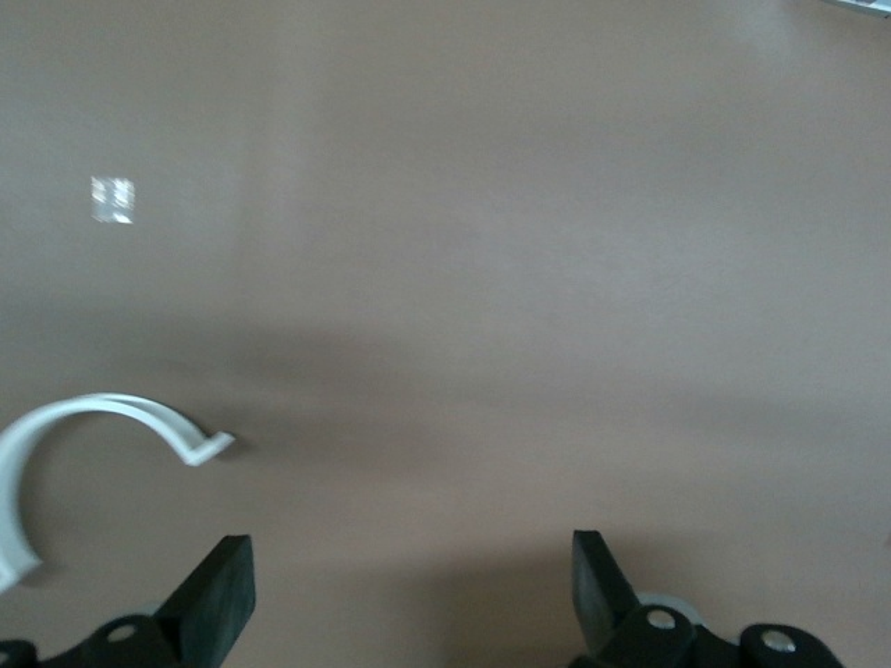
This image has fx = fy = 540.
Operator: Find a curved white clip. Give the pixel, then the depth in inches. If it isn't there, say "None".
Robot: (27, 433), 15 in
